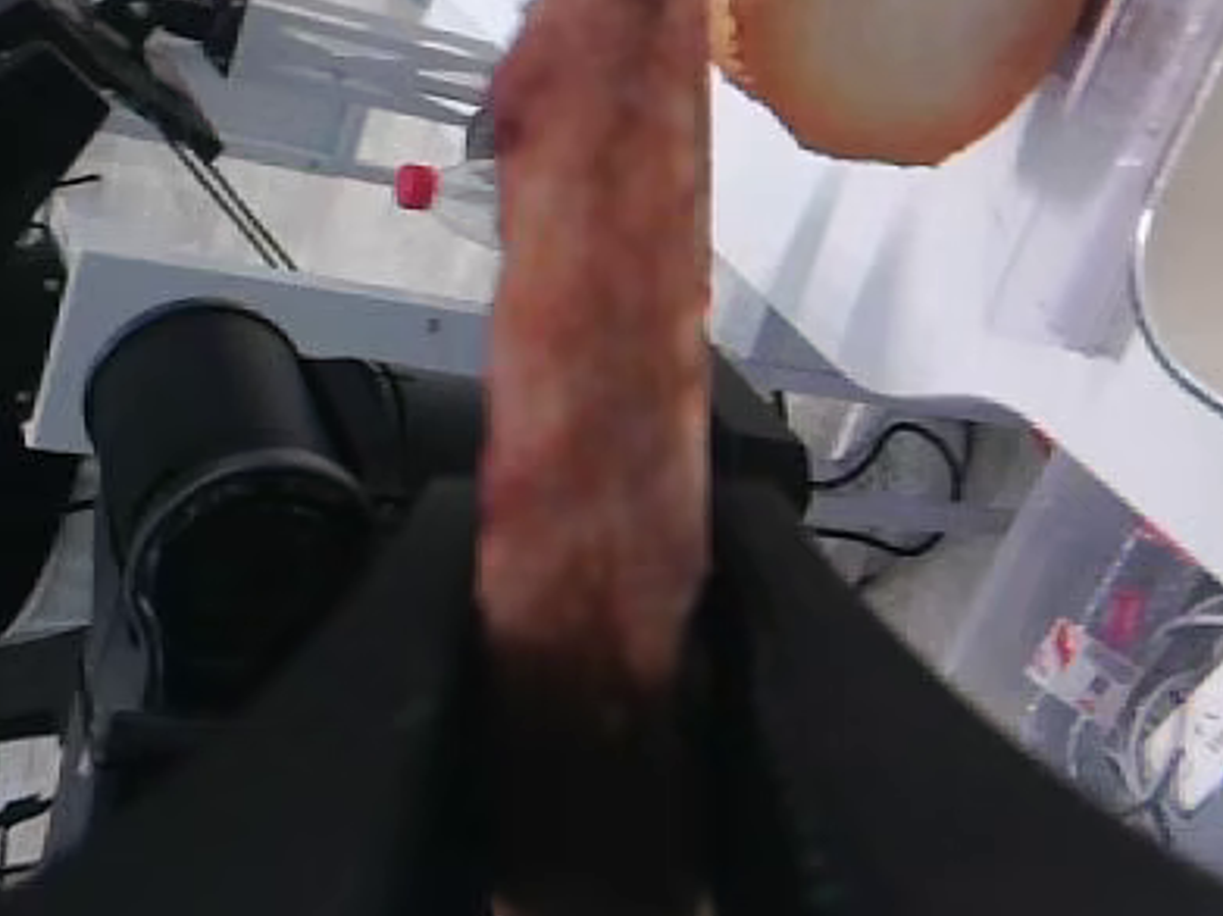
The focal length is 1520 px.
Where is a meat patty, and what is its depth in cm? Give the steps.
Location: (598, 551)
Edge pixels: (486, 462), (705, 462)
Apparent size = 705 - 486 = 219 px
Actual size ≈ 1.3 cm
Distance = focal length * actual size / apparent size = 1520 * 1.3 / 219 = 9.0 cm
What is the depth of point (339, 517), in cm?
37.9
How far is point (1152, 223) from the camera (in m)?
0.295
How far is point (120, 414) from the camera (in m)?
0.408
